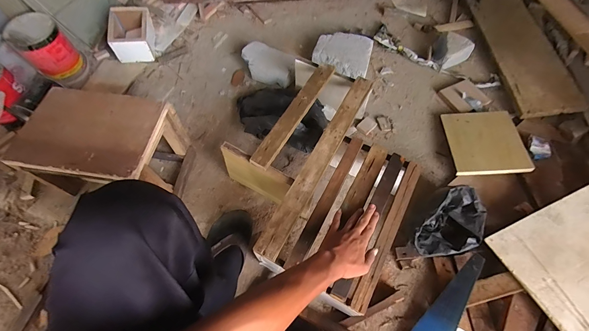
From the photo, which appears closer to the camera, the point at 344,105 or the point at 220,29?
the point at 344,105

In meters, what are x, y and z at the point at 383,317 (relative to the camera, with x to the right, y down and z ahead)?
(0.211, 0.363, 0.679)

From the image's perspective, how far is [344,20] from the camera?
120.1 centimetres

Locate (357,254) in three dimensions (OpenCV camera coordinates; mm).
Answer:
(116, 165, 527)

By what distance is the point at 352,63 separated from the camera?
980mm

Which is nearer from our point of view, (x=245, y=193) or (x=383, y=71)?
(x=245, y=193)

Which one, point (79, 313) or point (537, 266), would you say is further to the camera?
point (537, 266)

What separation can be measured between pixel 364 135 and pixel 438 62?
42.0 centimetres

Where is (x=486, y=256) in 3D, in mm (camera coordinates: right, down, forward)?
(467, 222, 693)

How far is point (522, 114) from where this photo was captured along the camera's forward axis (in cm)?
92.2

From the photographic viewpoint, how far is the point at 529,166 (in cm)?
78.8

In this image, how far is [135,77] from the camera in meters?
1.037

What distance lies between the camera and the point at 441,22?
1178mm

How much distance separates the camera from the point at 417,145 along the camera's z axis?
2.951 feet

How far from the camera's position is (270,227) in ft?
2.004

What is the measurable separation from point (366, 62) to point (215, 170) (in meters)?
0.628

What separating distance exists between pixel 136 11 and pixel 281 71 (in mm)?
588

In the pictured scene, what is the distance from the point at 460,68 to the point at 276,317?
108.2cm

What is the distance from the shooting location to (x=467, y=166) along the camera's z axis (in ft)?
2.672

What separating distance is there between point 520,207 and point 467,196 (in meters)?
0.132

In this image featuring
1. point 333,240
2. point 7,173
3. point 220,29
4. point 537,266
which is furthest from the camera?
point 220,29

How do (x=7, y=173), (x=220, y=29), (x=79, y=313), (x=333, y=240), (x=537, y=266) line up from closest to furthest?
(x=79, y=313) → (x=333, y=240) → (x=537, y=266) → (x=7, y=173) → (x=220, y=29)

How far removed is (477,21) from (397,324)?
3.817 ft
